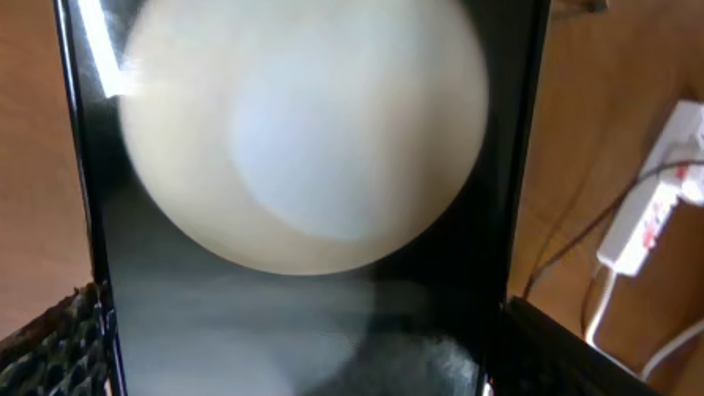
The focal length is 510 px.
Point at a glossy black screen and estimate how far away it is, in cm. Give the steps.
Position in the image: (310, 93)
Edges: (76, 140), (524, 140)
Apparent size = 524 - 76 = 448 px
Real size ≈ 7.6 cm
Distance = focal length · real size / apparent size = 510 · 7.6 / 448 = 8.7 cm
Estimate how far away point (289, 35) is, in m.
0.08
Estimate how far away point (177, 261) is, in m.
0.09
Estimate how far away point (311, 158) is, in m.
0.09
